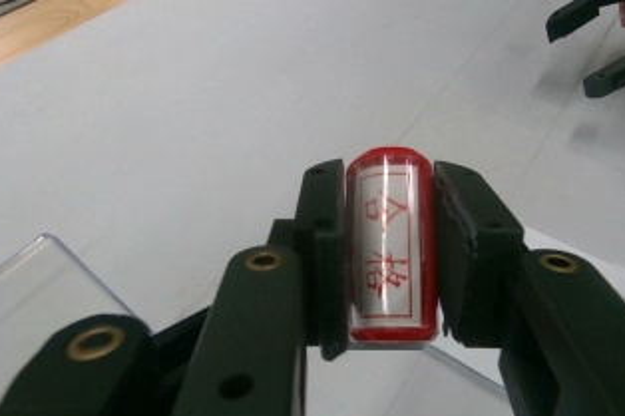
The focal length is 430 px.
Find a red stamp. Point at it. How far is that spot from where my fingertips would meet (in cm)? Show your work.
Where the fingertips would meet: pixel (377, 220), depth: about 10.8 cm
Red stamp: pixel (391, 247), depth: about 10.1 cm
Ahead = object depth - fingertip depth = 10.1 - 10.8 = -0.7 cm
Right of the fingertips: about 0.3 cm
Down from the fingertips: about 0.7 cm
Straight-line distance = sqrt(ahead^2 + right^2 + down^2) = sqrt((-0.7)^2 + 0.3^2 + 0.7^2) = 1.0 cm
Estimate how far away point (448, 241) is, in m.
0.10
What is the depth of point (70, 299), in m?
0.24
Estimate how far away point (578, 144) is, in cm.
33.7
